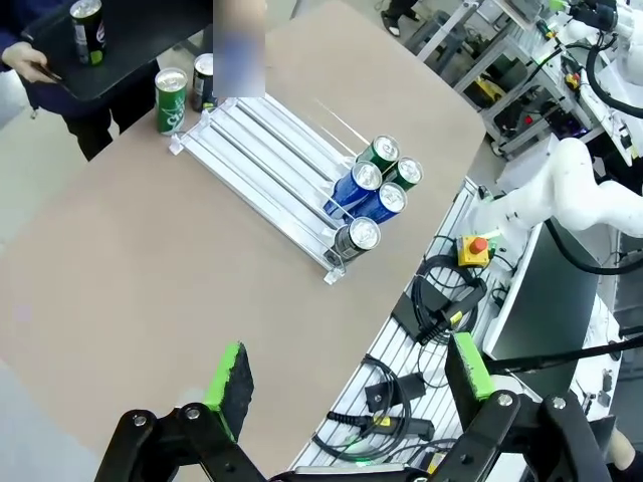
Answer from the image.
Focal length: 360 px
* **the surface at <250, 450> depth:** 508 mm
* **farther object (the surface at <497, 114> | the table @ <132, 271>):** the surface at <497, 114>
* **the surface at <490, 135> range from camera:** 2270 mm
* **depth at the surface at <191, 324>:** 534 mm
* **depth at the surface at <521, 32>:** 1760 mm
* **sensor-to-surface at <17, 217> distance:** 1185 mm
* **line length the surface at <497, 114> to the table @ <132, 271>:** 2547 mm
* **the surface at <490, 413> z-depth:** 86 mm
